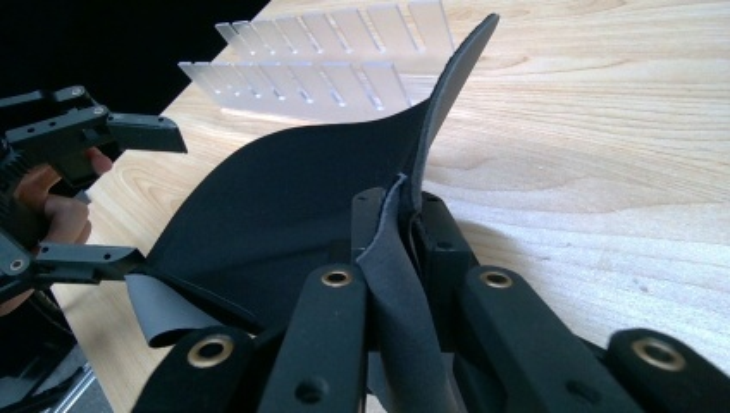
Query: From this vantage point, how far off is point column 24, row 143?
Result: Roughly 18.4cm.
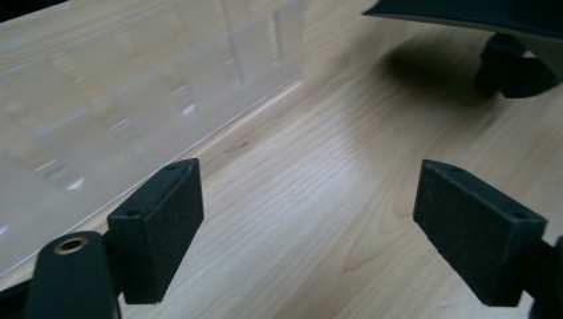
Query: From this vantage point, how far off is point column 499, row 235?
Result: Roughly 6.7cm.
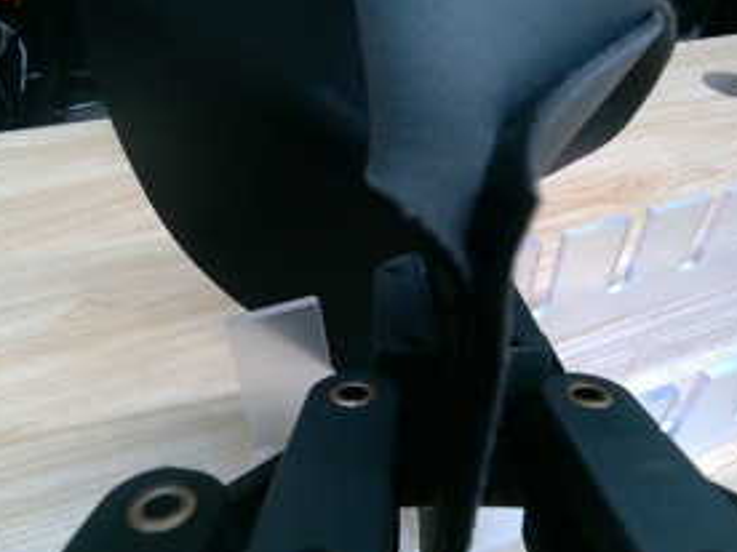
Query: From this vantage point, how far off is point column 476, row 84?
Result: Roughly 6.7cm.
